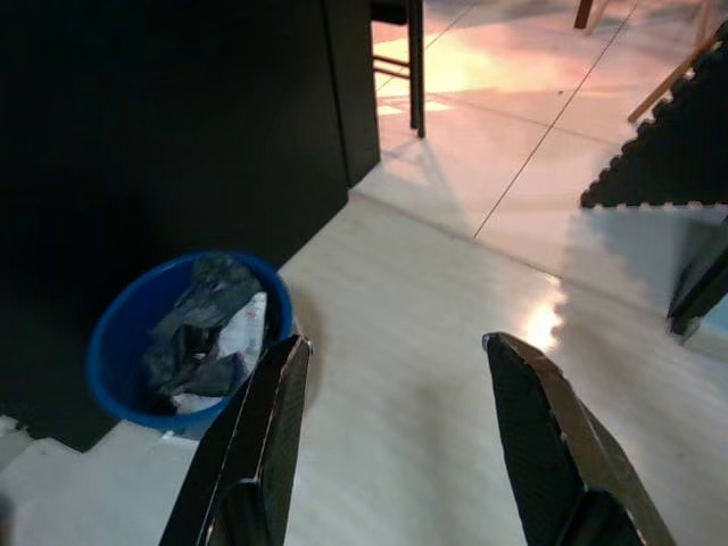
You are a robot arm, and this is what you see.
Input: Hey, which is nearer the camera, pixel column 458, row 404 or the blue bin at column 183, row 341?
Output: the blue bin at column 183, row 341
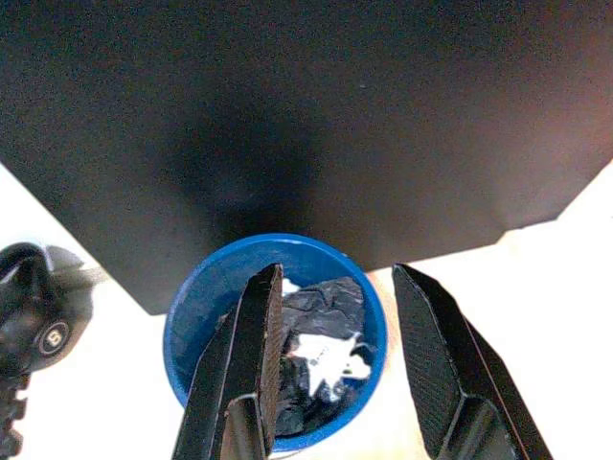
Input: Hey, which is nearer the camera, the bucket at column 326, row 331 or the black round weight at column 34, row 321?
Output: the bucket
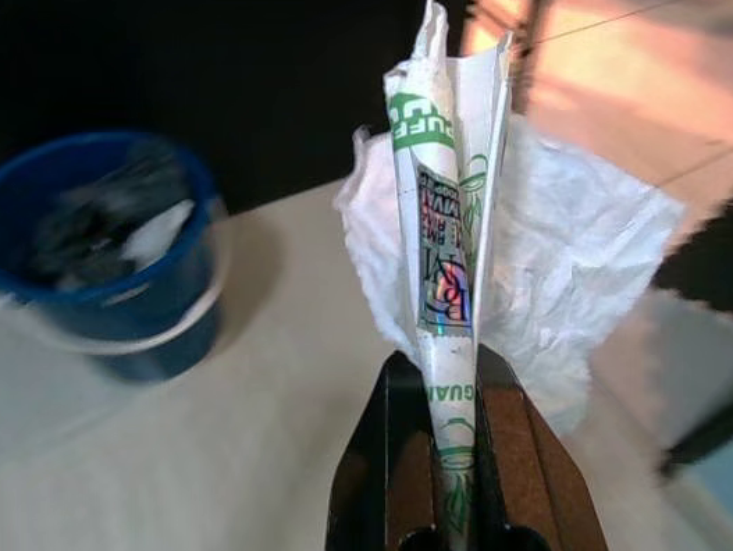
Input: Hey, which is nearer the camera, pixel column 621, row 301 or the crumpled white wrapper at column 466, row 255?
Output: the crumpled white wrapper at column 466, row 255
